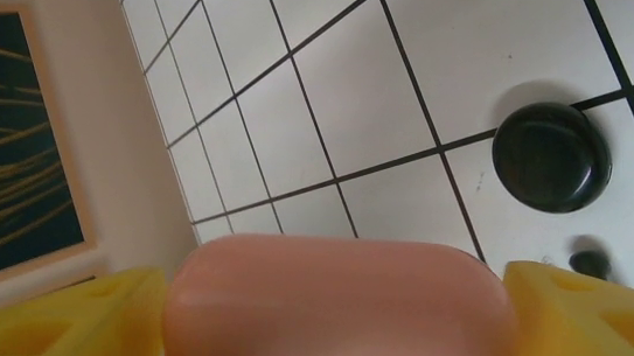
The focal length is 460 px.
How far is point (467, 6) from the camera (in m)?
0.23
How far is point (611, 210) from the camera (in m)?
0.20
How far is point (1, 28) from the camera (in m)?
0.58
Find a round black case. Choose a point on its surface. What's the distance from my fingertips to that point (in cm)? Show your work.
Where the fingertips would meet: pixel (333, 288), depth ≈ 9.3 cm
Round black case: pixel (551, 156), depth ≈ 19.4 cm
Forward = object depth − fingertip depth = 19.4 − 9.3 = 10.1 cm
Right of the fingertips ≈ 9.5 cm
Down from the fingertips ≈ -1.8 cm
Total distance = √(forward² + right² + down²) = √(10.1² + 9.5² + (-1.8)²) = 14.0 cm
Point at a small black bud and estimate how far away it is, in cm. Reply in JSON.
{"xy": [589, 262], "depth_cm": 20.4}
